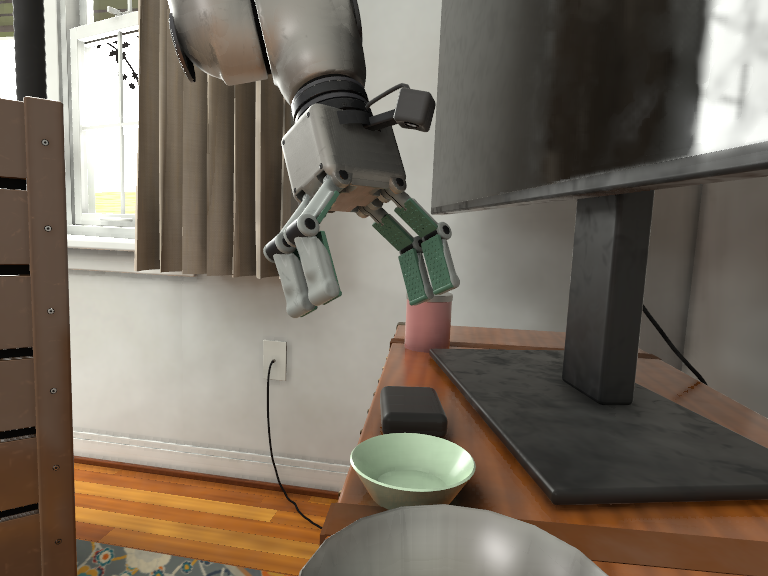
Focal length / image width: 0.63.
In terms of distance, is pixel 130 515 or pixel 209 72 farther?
pixel 130 515

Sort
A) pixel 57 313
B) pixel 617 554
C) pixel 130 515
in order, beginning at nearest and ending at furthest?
pixel 617 554, pixel 57 313, pixel 130 515

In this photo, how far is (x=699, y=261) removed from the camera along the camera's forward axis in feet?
3.799

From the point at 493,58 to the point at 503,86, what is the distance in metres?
0.076

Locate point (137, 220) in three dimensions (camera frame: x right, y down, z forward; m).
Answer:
(-0.618, -0.169, 1.237)

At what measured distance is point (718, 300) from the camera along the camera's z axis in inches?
41.66

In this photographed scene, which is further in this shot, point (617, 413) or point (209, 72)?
point (617, 413)

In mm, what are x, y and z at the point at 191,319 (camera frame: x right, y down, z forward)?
(-563, 92, 1442)

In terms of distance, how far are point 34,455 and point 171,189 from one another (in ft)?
2.955

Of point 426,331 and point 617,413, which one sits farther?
point 426,331

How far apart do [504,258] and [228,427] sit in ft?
3.052

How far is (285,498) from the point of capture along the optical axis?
1.387 metres

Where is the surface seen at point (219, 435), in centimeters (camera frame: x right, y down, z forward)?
(-48.9, 43.8, 146.5)

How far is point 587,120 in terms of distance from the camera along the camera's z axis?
1.524ft

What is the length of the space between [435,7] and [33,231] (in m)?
1.110

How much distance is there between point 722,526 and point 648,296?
988 mm

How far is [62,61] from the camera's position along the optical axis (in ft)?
5.367

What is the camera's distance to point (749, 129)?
286mm

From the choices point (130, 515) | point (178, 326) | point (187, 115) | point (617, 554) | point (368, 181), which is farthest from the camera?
point (178, 326)

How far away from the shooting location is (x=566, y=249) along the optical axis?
123.6 cm

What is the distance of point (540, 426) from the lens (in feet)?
1.507

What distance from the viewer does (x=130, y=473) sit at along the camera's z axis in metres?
1.488

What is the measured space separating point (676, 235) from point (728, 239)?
0.158 metres
